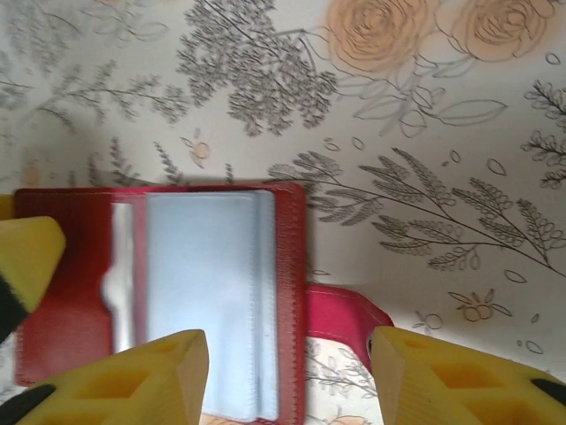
Q: How far away is the red wallet seen at 65,336 from the hand's fingertips? (in cm) Round it. Tell me briefly.
A: About 15 centimetres straight-line.
